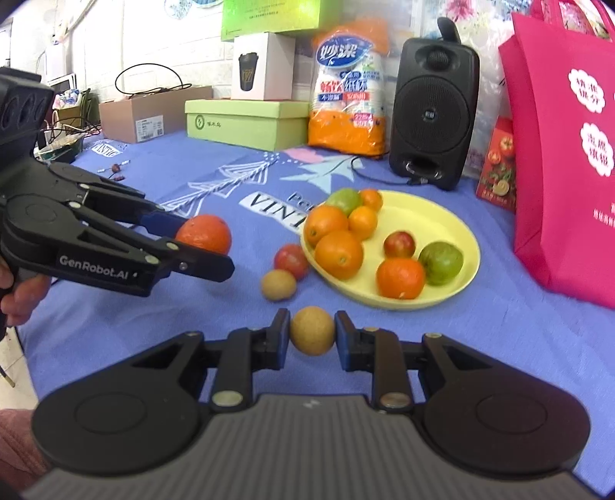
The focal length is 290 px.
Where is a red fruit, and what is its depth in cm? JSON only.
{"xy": [291, 260], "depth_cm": 23.7}
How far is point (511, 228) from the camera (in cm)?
31.3
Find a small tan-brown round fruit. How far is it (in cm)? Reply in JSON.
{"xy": [312, 330], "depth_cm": 12.5}
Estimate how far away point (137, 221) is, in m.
0.181
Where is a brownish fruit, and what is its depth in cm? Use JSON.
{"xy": [278, 284], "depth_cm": 21.8}
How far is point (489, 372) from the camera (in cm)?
5.9
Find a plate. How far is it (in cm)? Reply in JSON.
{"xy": [461, 227], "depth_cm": 28.9}
